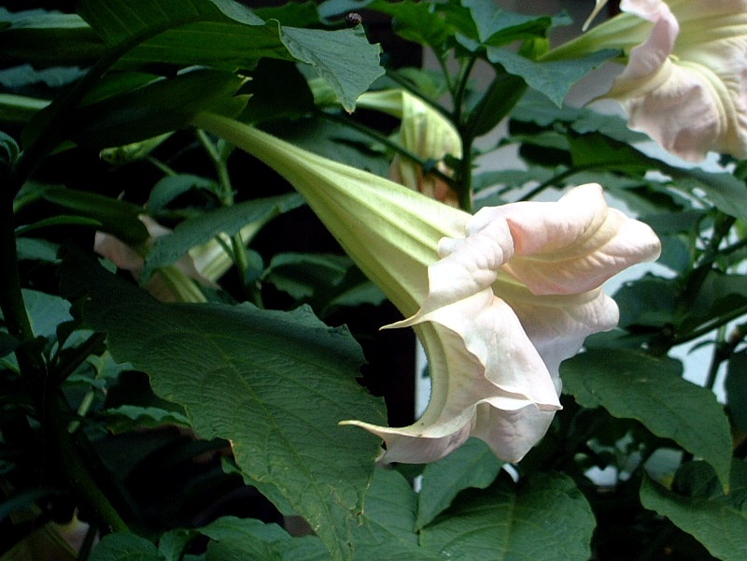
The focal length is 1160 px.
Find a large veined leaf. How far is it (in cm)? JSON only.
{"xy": [652, 399], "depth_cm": 72.1}
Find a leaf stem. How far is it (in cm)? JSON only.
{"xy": [77, 464], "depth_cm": 63.8}
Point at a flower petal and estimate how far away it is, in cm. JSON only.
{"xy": [473, 383], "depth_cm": 51.5}
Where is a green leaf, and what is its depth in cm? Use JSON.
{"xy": [157, 107], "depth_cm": 60.8}
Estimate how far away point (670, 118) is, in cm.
77.7
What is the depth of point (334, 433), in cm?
52.0
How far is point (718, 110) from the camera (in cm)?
78.3
